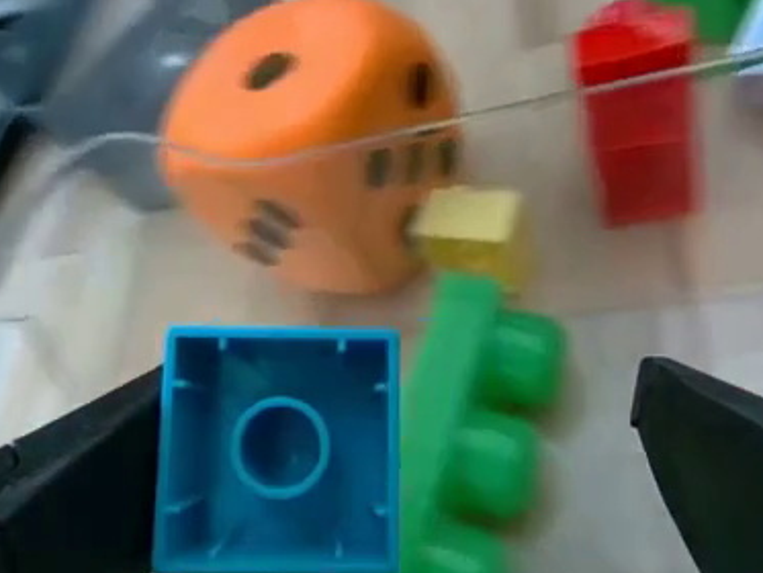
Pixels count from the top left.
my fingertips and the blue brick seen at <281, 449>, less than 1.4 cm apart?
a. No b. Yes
a
